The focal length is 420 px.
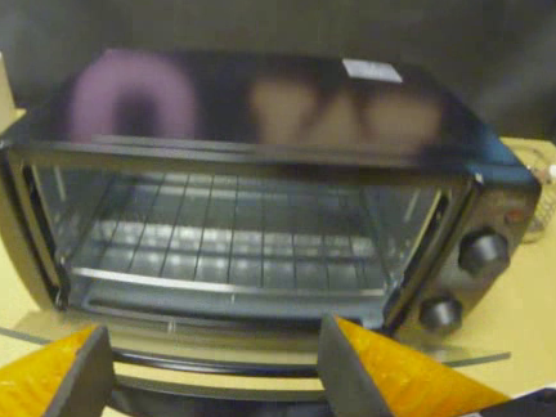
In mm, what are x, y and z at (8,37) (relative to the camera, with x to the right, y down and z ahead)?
(-505, -365, 617)

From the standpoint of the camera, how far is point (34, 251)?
0.26 metres

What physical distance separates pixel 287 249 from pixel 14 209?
23.2cm

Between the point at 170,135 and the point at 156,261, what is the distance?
166 millimetres

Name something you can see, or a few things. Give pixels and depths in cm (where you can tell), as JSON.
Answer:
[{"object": "black toaster oven", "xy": [268, 115], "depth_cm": 24.7}, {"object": "small glass jar", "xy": [551, 185]}, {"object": "wire rack", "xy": [222, 238]}]

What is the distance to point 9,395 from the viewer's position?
8.5cm

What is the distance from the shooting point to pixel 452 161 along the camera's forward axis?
8.83 inches

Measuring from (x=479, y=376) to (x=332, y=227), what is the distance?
0.22 meters

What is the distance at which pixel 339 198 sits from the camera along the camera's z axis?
0.45 metres

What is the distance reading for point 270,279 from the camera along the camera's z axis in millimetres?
345

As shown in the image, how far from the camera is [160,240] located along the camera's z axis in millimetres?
363

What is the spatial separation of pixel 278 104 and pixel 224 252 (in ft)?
0.54

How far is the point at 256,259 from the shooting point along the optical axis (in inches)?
14.26

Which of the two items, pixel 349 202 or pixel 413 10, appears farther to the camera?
pixel 413 10

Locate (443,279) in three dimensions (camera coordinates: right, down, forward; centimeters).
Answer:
(11.9, 6.0, 28.2)

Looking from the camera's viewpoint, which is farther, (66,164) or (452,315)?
(452,315)

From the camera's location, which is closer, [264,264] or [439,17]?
[264,264]

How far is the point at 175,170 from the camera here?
0.670ft
